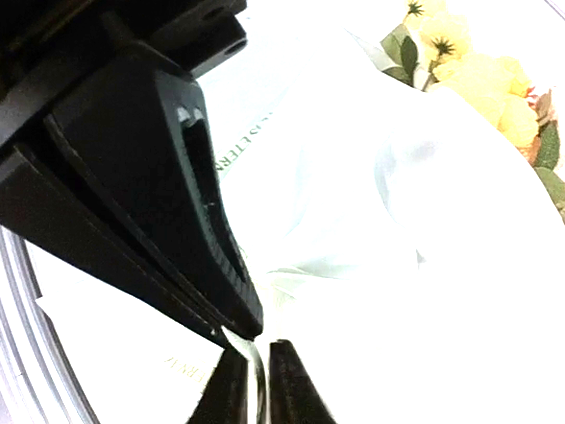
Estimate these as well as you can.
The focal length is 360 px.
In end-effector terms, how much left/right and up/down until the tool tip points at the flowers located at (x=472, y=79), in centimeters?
It needs 15 centimeters to the right and 5 centimeters up.

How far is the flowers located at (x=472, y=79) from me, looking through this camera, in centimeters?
Roughly 22 centimeters from the viewpoint.

